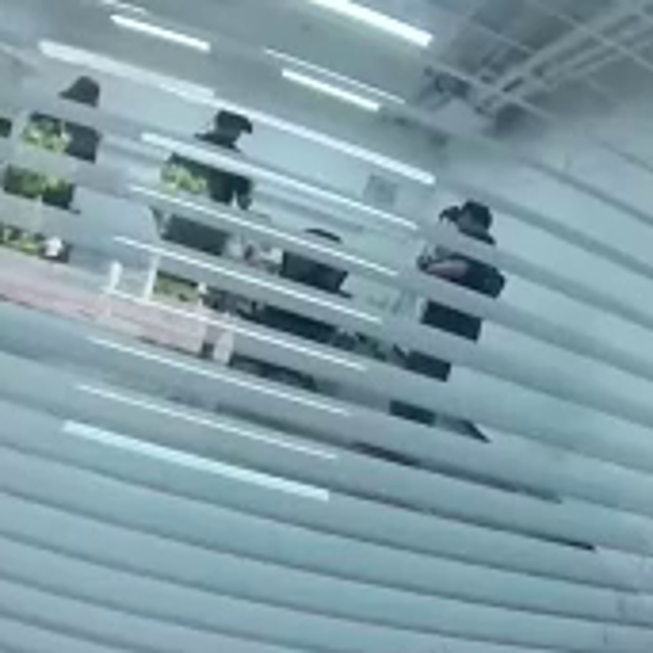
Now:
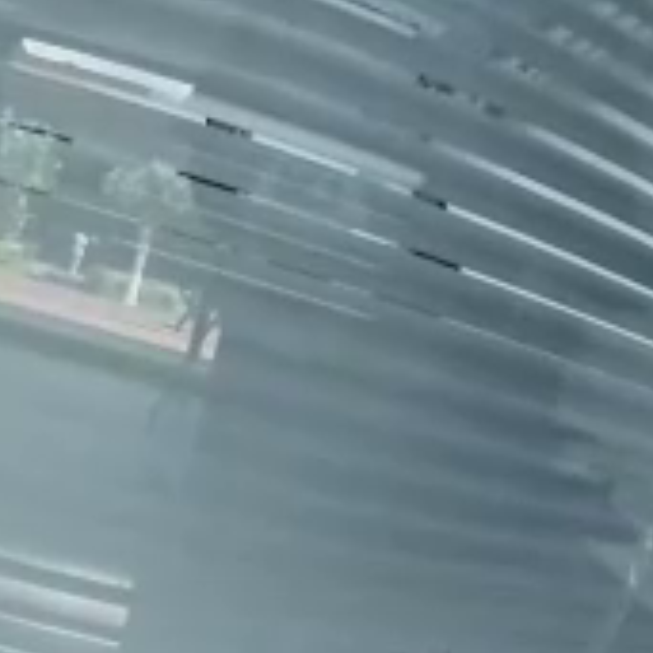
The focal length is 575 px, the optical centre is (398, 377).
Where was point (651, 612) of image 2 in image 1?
out of view
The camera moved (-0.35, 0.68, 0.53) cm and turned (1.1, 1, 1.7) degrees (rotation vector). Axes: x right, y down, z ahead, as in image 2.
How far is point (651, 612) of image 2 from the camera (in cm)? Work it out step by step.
In image 1: out of view, so can't triangulate
Depth ≈ 30.4 cm
